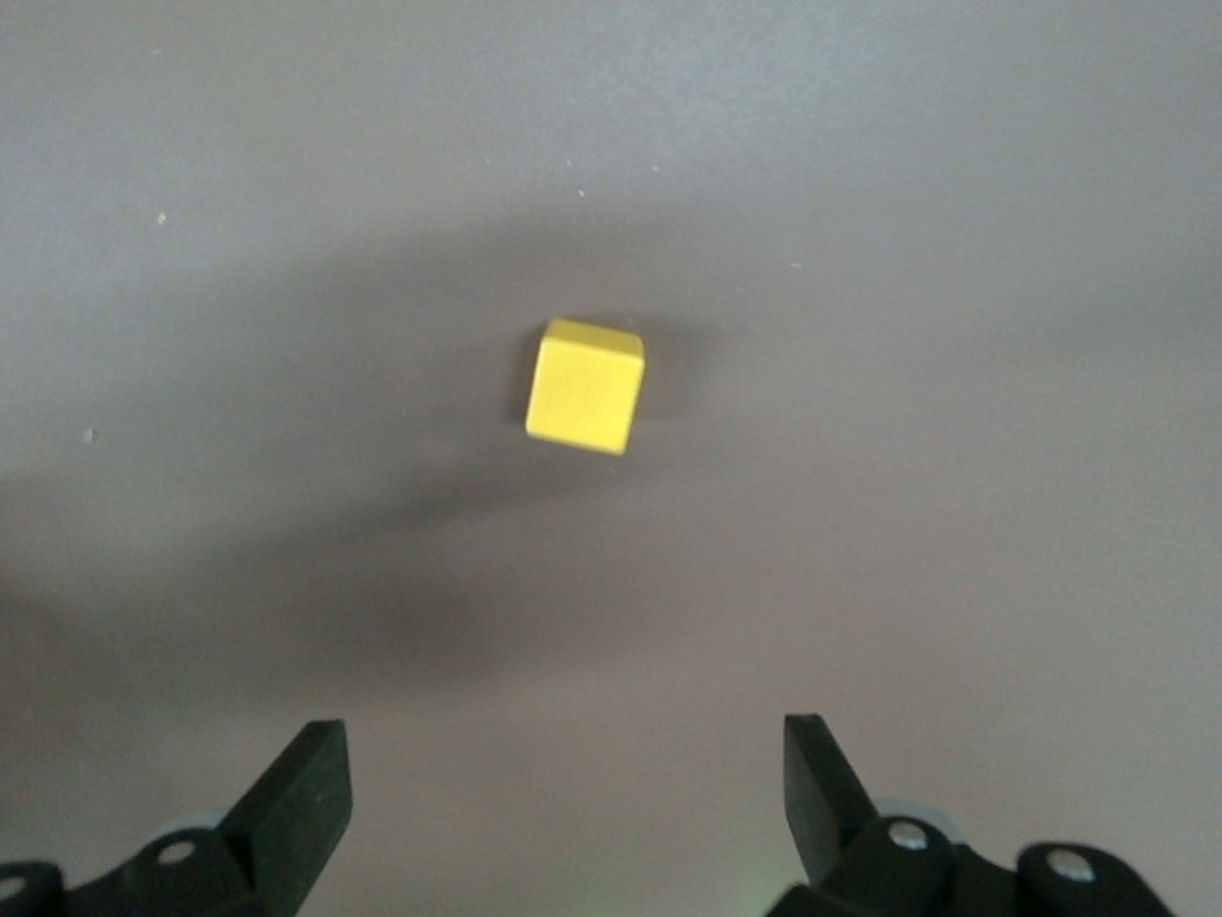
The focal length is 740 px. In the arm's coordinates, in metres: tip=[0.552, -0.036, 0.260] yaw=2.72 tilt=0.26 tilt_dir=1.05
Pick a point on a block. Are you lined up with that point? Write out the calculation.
Block: at (587, 388)
Spot straight below the gripper: (600, 415)
Gap right in the picture ~ -0.006 m
Gap up in the picture ~ 0.014 m
Picture right, in the arm's axes = (cos(yaw), sin(yaw)) = (cos(2.72), sin(2.72)) = (-0.912, 0.409)
Picture up, in the arm's axes = (-sin(yaw), cos(yaw)) = (-0.409, -0.912)
Move = gap right * picture right + gap up * picture up = -0.006 * (-0.912, 0.409) + 0.014 * (-0.409, -0.912) = (0.000, -0.015) m
New position = tip + move = (0.552, -0.036) + (0.000, -0.015) = (0.552, -0.051) m
Length of the move = sqrt(0.000**2 + (-0.015)**2) = 0.015 m
Lined up (within 0.02 m)? 0.015 < 0.02, so yes
